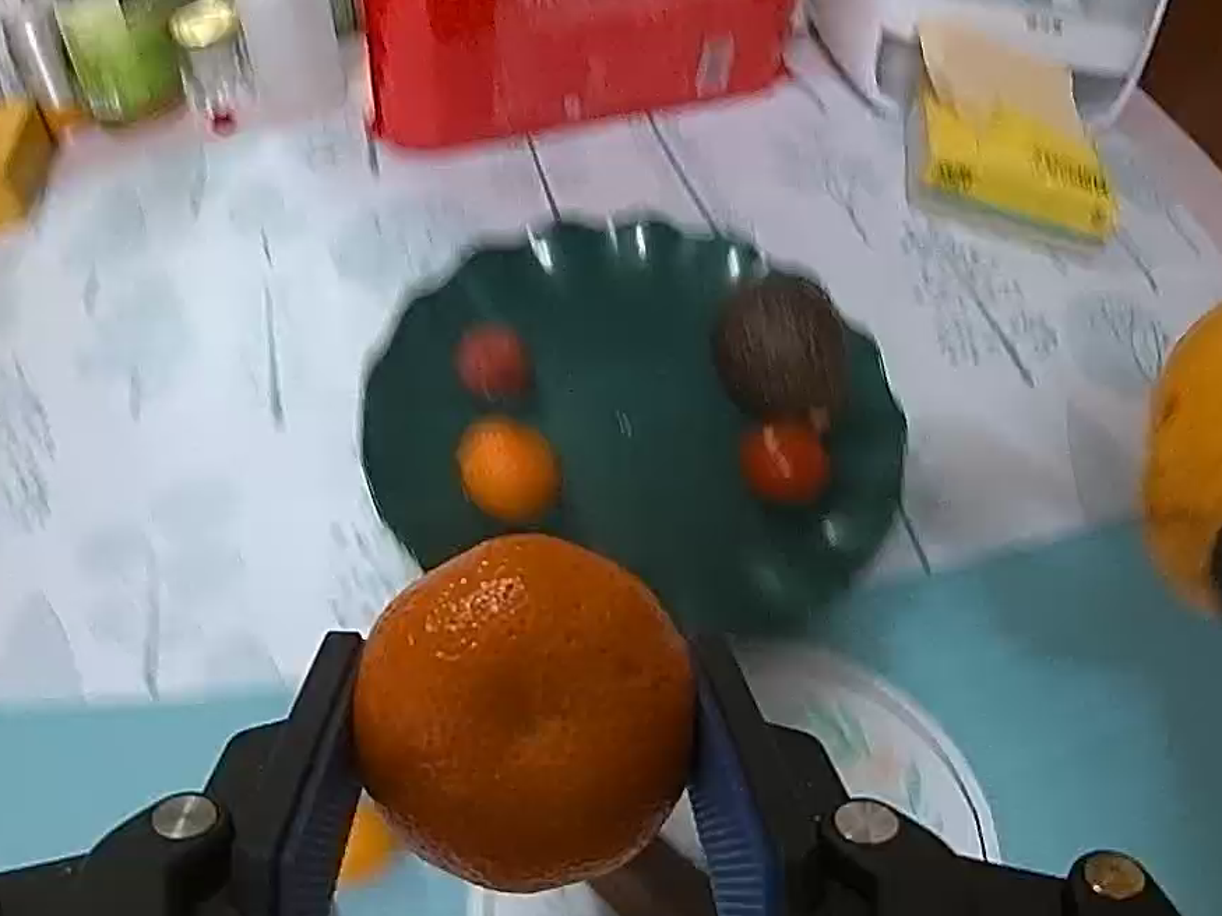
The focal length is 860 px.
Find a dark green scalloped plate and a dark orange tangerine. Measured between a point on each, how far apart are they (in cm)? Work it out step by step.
Dark green scalloped plate: at (630, 334), depth: about 41.7 cm
Dark orange tangerine: at (525, 714), depth: about 9.2 cm
Difference across the image: about 10.0 cm
Depth difference = 41.7 - 9.2 = 32.5 cm
Total distance = sqrt(difference across the image^2 + depth difference^2) = sqrt(10.0^2 + 32.5^2) = 34.0 cm
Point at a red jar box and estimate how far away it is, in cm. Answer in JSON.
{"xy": [588, 27], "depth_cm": 45.5}
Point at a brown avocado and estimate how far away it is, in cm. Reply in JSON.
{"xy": [779, 344], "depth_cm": 35.0}
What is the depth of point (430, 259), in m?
0.462
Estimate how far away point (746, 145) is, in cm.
52.0
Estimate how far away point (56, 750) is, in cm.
30.5
